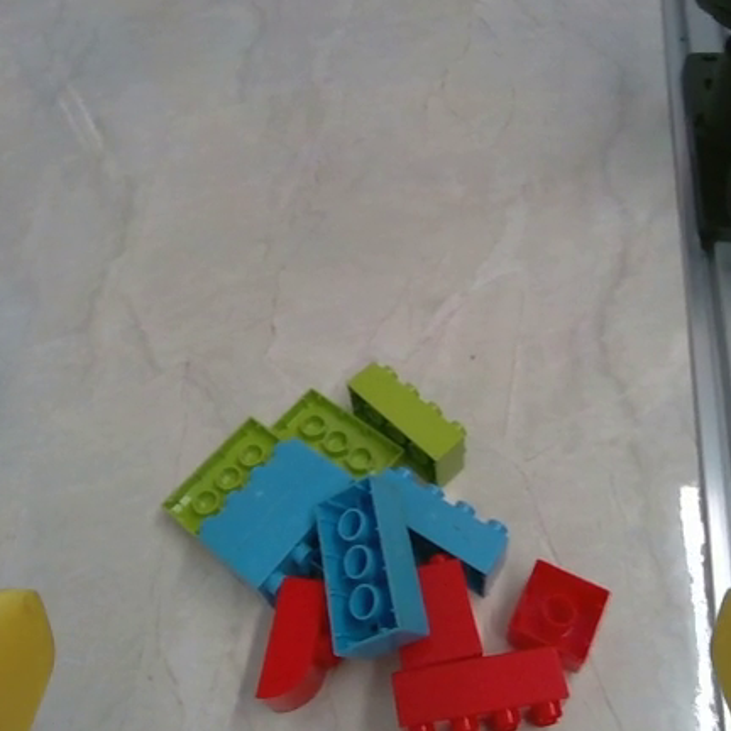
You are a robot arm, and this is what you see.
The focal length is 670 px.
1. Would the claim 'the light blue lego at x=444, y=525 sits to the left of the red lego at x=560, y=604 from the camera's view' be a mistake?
no
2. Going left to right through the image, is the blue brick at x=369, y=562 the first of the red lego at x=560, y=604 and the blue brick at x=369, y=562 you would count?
yes
